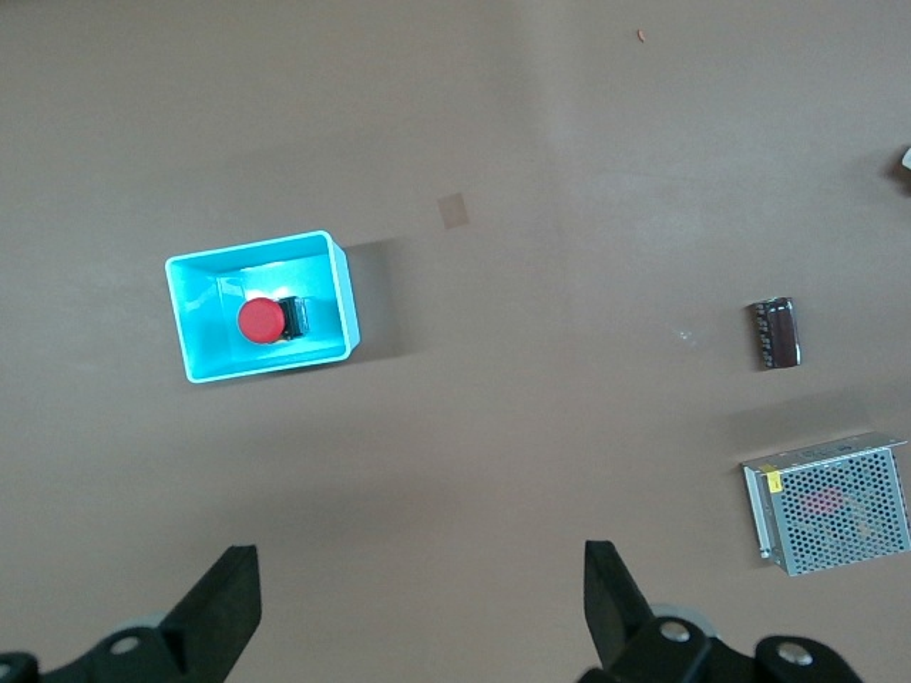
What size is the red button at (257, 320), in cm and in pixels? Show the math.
Physical size ≈ 4.0 cm
Opposite edges: (238, 320), (285, 320)
Size in the image = 285 - 238 = 47 px
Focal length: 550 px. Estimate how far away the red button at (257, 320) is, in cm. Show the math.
Distance from the camera = focal length · physical size / size in the image = 550 · 4.0 / 47 = 46.8 cm
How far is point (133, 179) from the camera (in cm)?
53.0
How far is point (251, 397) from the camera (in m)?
0.540
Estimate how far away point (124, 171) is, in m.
0.530
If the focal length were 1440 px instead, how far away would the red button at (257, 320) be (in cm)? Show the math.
Distance from the camera = focal length · physical size / size in the image = 1440 · 4.0 / 47 = 122.6 cm
